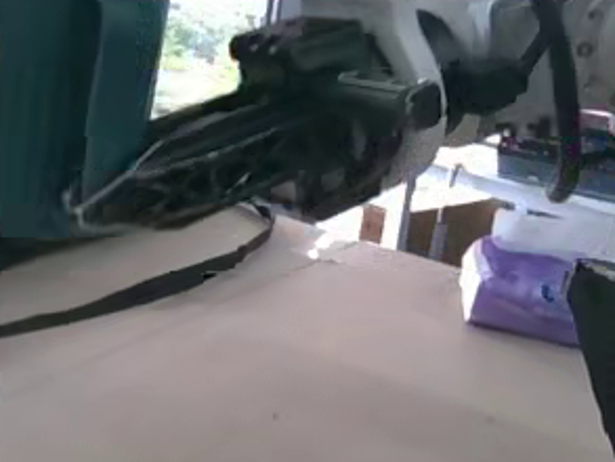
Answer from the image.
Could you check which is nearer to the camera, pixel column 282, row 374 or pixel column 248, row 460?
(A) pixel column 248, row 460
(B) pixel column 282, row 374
(A) pixel column 248, row 460
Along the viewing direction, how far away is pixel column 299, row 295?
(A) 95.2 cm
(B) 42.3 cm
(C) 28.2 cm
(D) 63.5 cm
(D) 63.5 cm
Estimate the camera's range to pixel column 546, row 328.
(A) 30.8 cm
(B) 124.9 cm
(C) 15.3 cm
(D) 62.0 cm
(D) 62.0 cm
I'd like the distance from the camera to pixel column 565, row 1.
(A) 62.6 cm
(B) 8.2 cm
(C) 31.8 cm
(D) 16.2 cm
(C) 31.8 cm
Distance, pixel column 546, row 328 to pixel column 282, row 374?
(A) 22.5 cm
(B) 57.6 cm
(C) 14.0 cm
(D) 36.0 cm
(A) 22.5 cm
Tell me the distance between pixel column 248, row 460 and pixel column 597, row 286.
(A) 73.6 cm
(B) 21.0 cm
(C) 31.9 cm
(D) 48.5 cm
(C) 31.9 cm
